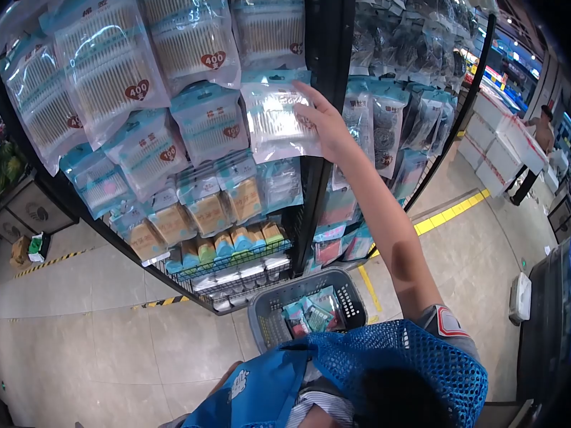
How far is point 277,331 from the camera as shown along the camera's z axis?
1.159 meters

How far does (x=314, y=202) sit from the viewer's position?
542mm

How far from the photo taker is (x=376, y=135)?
43.7 cm

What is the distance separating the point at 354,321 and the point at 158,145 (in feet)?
3.559

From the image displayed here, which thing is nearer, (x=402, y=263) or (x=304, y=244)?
(x=402, y=263)

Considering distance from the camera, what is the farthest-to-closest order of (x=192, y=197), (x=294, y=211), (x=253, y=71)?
(x=294, y=211), (x=192, y=197), (x=253, y=71)

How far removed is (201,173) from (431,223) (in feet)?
6.439

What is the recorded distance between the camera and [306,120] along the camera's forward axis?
0.295 metres

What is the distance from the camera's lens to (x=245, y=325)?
1249mm

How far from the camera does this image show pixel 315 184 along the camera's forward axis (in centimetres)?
49.2

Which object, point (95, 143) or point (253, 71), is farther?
point (253, 71)

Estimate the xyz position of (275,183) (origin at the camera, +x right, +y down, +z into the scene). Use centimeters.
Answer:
(-2.4, -7.5, 53.3)

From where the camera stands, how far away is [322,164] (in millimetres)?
448

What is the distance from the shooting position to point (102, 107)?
171 millimetres

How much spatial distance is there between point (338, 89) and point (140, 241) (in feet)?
1.661

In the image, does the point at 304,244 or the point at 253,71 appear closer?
the point at 253,71

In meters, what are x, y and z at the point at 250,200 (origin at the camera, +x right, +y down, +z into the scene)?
(-0.082, -0.031, 0.509)

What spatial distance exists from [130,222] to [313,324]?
102.3 cm

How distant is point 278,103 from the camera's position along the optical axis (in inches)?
10.92

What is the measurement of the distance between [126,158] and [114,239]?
24.3 cm

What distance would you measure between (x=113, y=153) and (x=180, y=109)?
125mm

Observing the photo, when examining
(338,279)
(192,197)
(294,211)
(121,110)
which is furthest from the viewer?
(338,279)

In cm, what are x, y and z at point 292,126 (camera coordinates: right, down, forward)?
(1.1, -12.1, 28.8)
